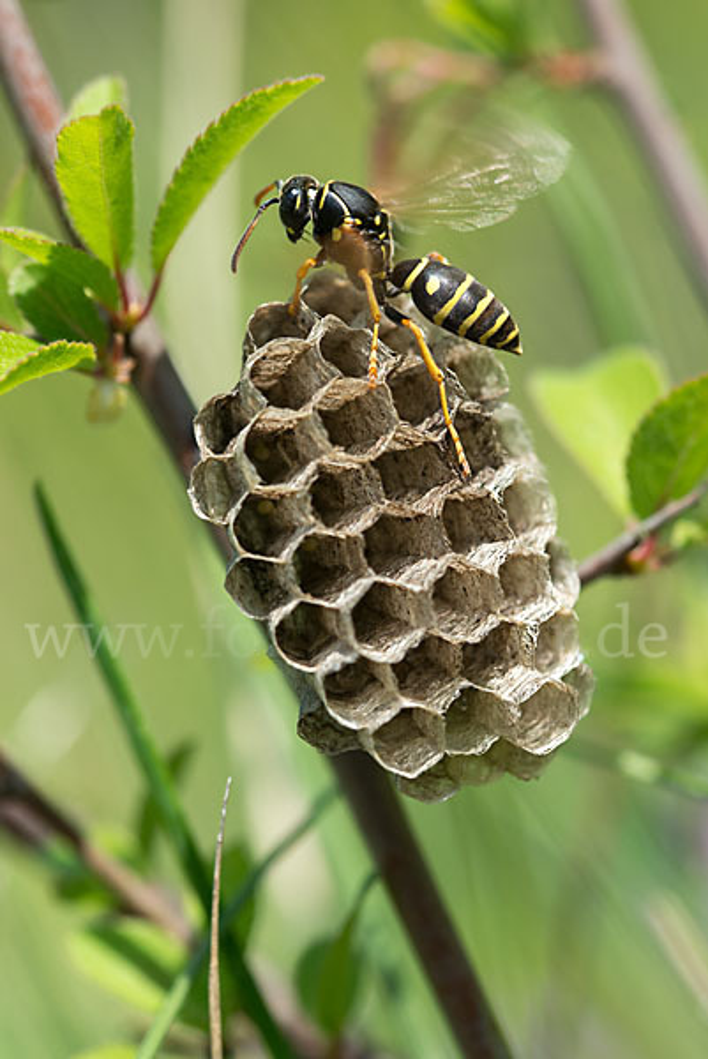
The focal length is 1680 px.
**Question:** Camera distance of the paper wasp near (426, 276) in centimeters?
**Answer:** Approximately 9.6 centimetres.

**Question:** What's the z-distance of the green stem near (158, 772) from the camera in centimeters?
**Answer:** Roughly 9.1 centimetres.

